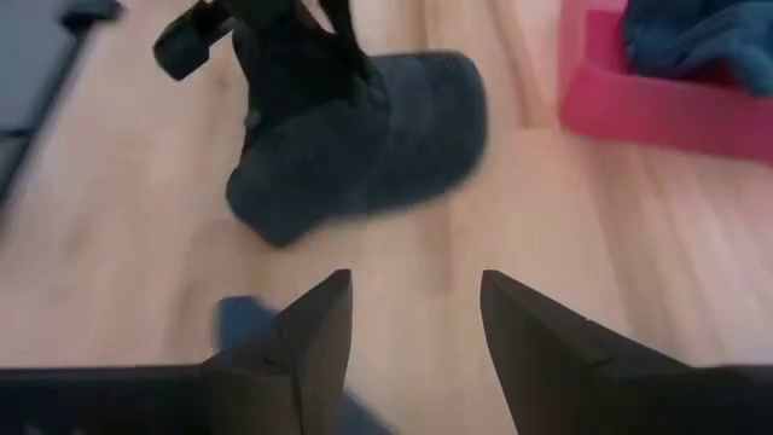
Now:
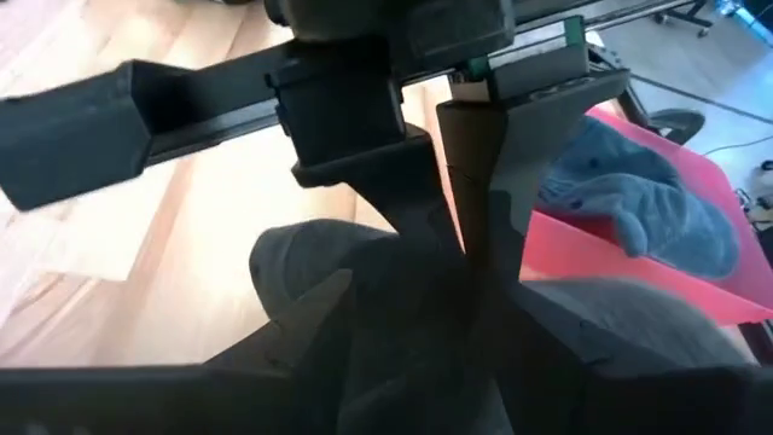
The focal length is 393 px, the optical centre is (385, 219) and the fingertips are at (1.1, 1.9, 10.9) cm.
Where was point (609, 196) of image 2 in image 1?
[723, 35]
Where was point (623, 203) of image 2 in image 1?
[742, 37]
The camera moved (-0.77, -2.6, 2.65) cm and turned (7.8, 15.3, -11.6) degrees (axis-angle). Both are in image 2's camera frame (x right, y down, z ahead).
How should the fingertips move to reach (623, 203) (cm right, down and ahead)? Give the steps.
In image 1: (742, 37)
Lens distortion: small
With the camera's turn undone = (742, 37) rotated by (-7.8, -15.3, 11.6) degrees = (594, 173)
Shift in y = 173 - 203 = -30 px
Pixels from centre = 173 - 219 = -46 px
Depth = (focal length × move down - pixels from centre × move ahead) / shift = (393 × (-2.6) - (-46) × 2.65) / (-30) = (-1021.8 - (-121.9)) / (-30) = -899.9 / (-30) = 30.0 cm
Right of the camera ≈ 18.4 cm
Down from the camera ≈ -1.2 cm
Offset = (right, down, depth) - fingertips = (18.4, -1.2, 30.0) - (1.1, 1.9, 10.9) = (17.3, -3.1, 19.1) cm
Between the fingers? no
